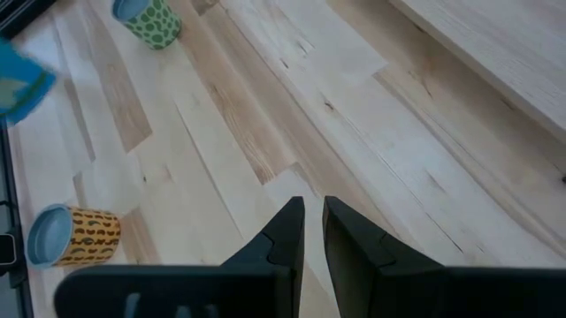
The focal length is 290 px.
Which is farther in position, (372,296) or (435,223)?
(435,223)

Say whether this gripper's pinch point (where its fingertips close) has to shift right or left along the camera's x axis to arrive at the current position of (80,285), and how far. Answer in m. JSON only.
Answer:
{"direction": "left", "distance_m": 0.035}

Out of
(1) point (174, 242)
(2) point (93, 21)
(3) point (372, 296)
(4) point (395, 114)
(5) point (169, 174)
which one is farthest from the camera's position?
(2) point (93, 21)

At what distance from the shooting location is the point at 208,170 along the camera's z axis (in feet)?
1.06

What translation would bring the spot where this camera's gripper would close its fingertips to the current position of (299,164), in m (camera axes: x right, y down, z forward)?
(0.003, -0.015, 0.180)

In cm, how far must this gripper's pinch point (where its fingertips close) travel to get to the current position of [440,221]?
17.4

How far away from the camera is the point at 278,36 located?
0.35m

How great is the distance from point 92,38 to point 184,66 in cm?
22.0

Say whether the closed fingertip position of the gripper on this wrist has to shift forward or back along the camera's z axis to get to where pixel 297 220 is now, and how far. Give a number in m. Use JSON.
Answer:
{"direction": "back", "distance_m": 0.025}

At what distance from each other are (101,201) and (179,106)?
0.16m

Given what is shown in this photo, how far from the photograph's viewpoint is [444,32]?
23.4cm

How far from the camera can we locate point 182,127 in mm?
353

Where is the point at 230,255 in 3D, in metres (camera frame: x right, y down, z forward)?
(-0.055, 0.094, 0.285)

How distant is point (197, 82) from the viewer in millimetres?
367

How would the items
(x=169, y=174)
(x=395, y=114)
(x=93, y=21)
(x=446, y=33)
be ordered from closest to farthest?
(x=446, y=33) → (x=395, y=114) → (x=169, y=174) → (x=93, y=21)

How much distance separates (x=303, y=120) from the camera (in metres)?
0.30

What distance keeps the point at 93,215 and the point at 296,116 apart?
24.9 cm

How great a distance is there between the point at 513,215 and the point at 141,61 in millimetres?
471

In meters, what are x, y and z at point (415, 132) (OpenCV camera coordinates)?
(0.118, -0.027, 0.262)

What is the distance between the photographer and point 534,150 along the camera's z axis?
0.23 m

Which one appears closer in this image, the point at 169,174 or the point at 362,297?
the point at 362,297

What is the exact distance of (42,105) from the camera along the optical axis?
1.513 ft

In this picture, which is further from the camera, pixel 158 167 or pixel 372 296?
pixel 158 167

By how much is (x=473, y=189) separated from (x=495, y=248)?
47 mm

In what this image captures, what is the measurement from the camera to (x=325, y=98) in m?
0.30

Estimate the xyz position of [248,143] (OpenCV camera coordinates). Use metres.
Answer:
(-0.040, -0.019, 0.316)

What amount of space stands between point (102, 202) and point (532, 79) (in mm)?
450
